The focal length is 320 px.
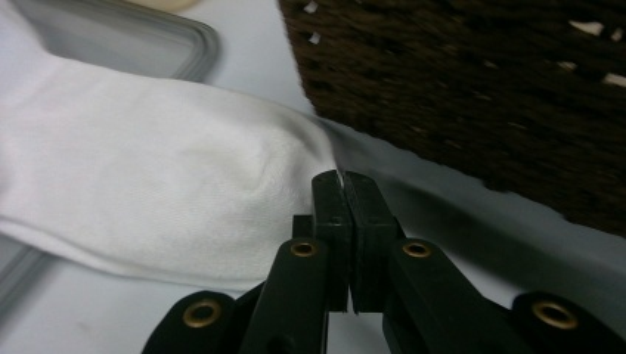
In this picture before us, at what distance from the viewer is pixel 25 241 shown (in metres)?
0.133

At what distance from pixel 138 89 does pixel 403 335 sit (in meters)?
0.146

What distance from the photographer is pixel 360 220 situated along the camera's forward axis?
0.249ft

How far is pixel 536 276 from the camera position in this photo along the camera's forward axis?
0.104 m

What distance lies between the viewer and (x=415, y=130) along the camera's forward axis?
11.8 cm

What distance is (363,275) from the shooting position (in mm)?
74

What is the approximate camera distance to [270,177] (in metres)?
0.096

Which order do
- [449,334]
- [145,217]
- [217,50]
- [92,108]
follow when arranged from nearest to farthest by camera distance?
[449,334], [145,217], [92,108], [217,50]

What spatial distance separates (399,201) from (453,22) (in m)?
0.065

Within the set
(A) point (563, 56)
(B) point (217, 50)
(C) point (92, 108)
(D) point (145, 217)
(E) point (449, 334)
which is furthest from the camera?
(B) point (217, 50)

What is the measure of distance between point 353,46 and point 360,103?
25mm

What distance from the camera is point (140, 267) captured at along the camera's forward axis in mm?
109

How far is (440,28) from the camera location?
82mm

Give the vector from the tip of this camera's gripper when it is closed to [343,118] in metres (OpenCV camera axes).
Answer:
(0.005, -0.032, 0.026)

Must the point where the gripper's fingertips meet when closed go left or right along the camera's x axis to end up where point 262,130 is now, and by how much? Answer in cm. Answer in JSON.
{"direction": "left", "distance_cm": 2.5}

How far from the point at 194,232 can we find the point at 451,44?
8.9 centimetres

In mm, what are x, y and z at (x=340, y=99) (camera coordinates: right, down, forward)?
(11, -31, 129)

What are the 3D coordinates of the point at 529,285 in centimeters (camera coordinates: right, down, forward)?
(7.1, 3.5, 10.3)

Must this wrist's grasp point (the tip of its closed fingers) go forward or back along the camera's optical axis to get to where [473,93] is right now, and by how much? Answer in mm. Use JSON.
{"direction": "back", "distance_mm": 19}

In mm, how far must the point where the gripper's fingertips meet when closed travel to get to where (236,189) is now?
35

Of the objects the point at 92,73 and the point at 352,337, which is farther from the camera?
the point at 92,73

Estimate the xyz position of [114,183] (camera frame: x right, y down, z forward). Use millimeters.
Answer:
(-71, 2, 114)

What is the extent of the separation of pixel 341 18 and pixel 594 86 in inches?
2.61

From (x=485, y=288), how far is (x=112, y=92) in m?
0.180

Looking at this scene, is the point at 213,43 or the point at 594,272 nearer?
the point at 594,272

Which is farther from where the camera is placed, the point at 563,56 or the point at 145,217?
the point at 145,217

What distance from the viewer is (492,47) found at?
79 millimetres
